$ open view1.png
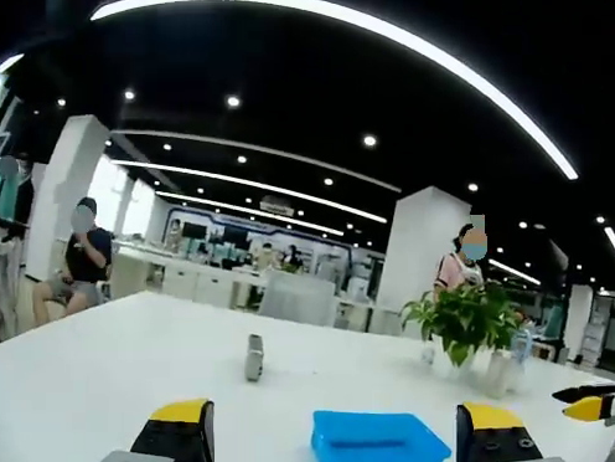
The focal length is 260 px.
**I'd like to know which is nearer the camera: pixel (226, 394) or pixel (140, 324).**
pixel (226, 394)

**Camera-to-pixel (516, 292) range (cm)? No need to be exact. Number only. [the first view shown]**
374

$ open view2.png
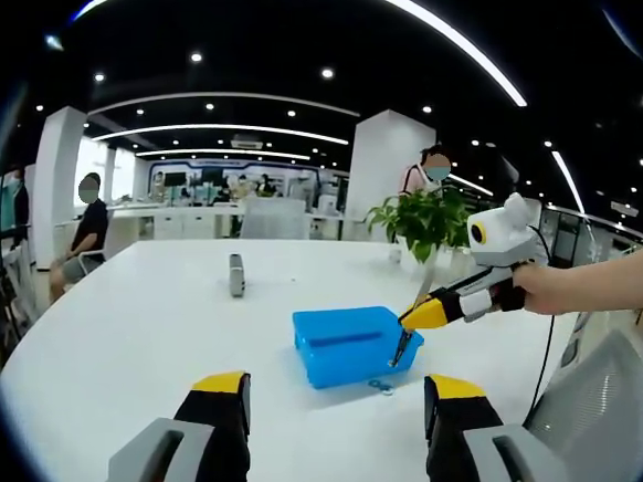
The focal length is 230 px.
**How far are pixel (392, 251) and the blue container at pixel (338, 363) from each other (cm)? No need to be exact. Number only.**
80

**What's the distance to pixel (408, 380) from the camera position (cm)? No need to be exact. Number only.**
27

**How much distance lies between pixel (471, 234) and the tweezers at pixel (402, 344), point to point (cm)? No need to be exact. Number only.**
16

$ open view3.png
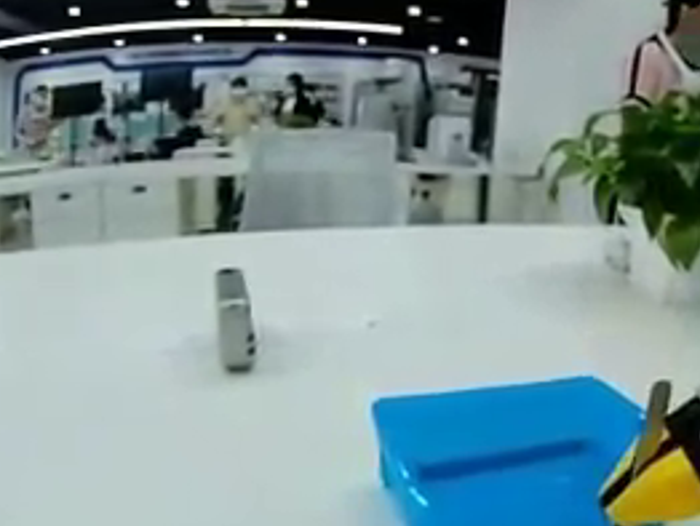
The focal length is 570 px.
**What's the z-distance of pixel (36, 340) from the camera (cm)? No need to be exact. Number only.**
59

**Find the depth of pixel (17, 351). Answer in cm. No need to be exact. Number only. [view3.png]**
56

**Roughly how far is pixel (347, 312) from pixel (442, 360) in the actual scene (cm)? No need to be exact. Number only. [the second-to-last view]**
19

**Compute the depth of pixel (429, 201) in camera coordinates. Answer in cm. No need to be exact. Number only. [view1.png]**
338

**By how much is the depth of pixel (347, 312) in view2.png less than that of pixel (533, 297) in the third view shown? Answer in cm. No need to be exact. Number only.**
37

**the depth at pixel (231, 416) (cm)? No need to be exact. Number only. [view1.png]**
31

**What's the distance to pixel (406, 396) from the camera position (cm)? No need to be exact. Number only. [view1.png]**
49

